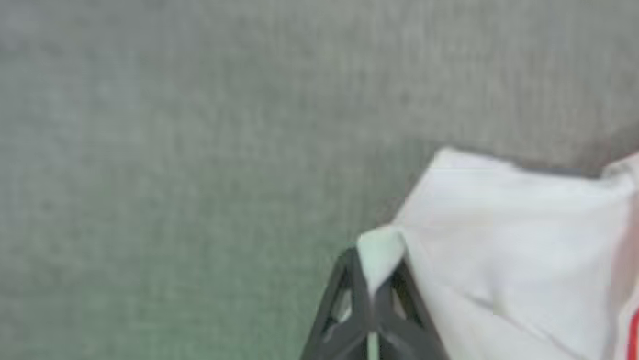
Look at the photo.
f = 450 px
Question: Tell me the distance between the camera and the white sleeve seen at (521,241). (in m) Digits only.
Answer: 0.118

Question: Report the depth value at the surface at (495,171). (in m) Digits only.
Answer: 0.117

Question: Range to the surface at (638,218)? (in m) Digits only.
Answer: 0.121

Question: Distance from the surface at (126,299) to the white sleeve seen at (521,241)? (in m) Digits only.
Answer: 0.106

Question: What's the distance to the surface at (228,122) from the camera position? (in m) Digits only.
Answer: 0.119

Question: What distance separates the surface at (228,122) from the surface at (405,144)? (in m) Digits only.
Answer: 0.046

